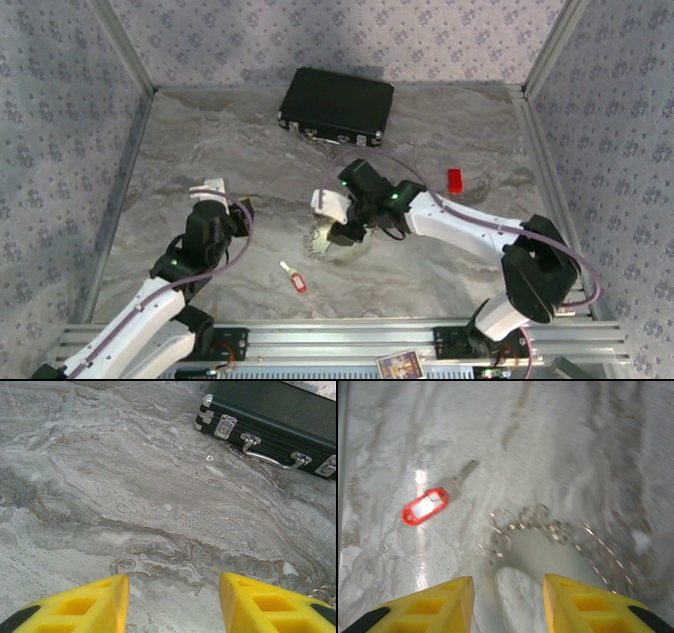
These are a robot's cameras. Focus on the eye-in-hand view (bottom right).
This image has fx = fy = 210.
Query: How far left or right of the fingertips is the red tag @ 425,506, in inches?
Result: Should be 3.2 in to the left.
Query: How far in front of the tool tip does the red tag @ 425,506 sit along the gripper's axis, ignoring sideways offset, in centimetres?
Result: About 11.2 cm along the axis.
